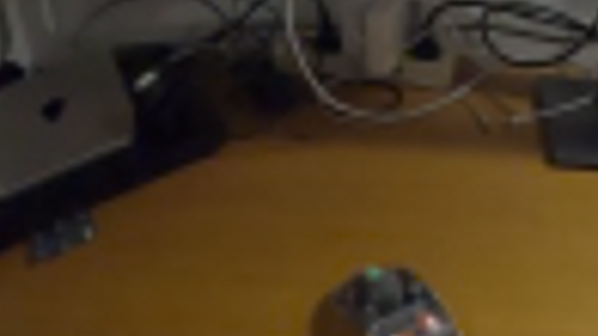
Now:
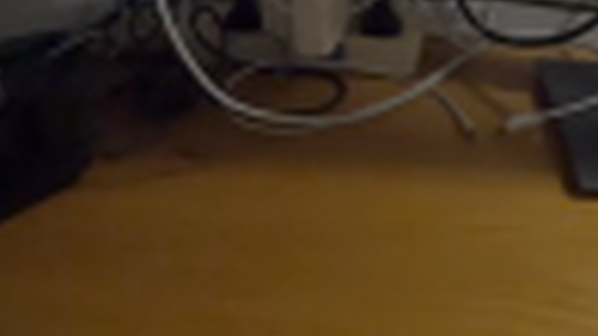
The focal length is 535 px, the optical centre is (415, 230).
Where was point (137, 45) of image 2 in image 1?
[242, 57]
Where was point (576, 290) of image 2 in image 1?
[544, 218]
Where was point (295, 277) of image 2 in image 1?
[376, 207]
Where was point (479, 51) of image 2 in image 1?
[495, 71]
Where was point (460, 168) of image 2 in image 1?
[478, 148]
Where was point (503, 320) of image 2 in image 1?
[498, 231]
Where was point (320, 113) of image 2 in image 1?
[386, 111]
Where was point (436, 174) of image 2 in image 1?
[462, 152]
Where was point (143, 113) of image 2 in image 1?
[258, 108]
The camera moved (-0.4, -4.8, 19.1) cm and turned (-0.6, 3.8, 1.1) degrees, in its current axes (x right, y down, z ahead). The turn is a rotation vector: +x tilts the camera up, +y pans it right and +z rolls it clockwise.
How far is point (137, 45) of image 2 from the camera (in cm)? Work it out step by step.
Match in image 1: (242, 57)
Lens distortion: too large to triangulate
Estimated depth ≈ 47.3 cm
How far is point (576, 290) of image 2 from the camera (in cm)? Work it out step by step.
Match in image 1: (544, 218)
Lens distortion: small
Corrected for the turn = (544, 218) rotated by (0.6, -3.8, -1.1) degrees = (507, 210)
Parallax in y = 210 − 290 = -80 px
Pixels from centre = 210 − 230 = -20 px
Depth = (focal length × move down − pixels from centre × move ahead) / parallax = (535 × (-4.8) − (-20) × 19.1) / (-80) = (-2568 − (-382)) / (-80) = -2186 / (-80) = 27.3 cm
